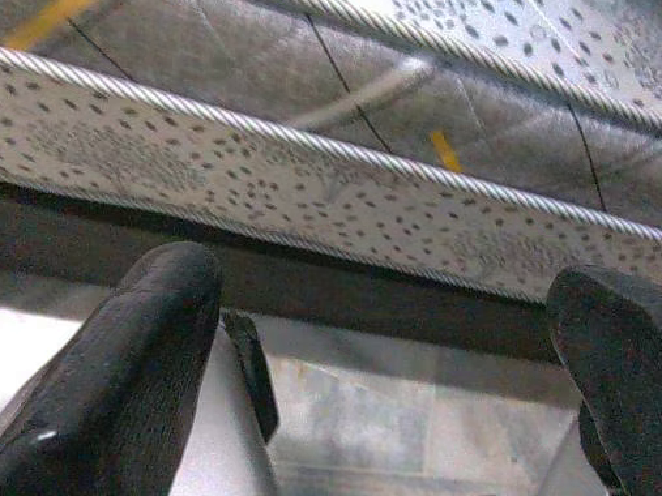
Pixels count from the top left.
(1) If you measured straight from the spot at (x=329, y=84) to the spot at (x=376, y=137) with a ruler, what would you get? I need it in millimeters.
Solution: 41 mm
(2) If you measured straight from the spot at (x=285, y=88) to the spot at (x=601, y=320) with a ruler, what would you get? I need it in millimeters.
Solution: 224 mm
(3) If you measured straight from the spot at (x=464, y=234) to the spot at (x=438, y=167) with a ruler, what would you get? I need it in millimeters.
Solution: 82 mm
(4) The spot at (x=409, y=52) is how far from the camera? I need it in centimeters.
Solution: 26.3 cm
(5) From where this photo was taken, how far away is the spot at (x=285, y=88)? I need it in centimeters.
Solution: 27.5 cm
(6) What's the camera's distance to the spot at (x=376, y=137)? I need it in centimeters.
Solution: 29.5 cm
